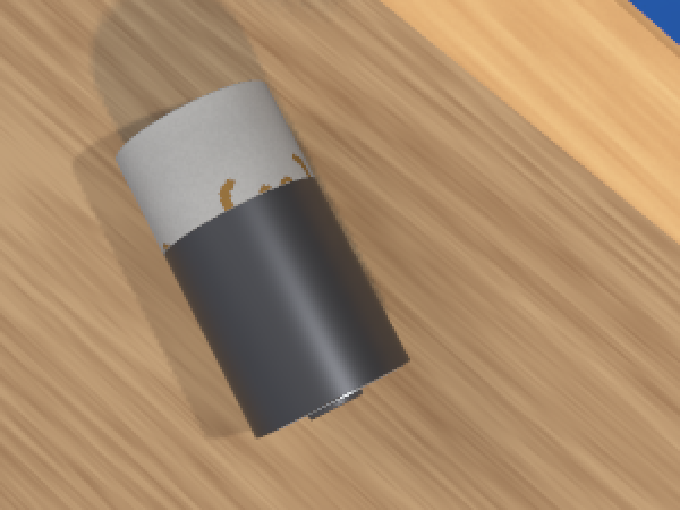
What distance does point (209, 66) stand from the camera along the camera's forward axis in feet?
0.958

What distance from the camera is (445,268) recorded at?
0.930 feet

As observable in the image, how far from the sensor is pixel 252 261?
257 millimetres

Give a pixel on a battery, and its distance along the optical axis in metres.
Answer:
(259, 257), 0.257 metres

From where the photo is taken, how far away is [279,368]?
25.6 centimetres

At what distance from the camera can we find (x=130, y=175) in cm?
26.8

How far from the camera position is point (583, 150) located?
0.279 metres
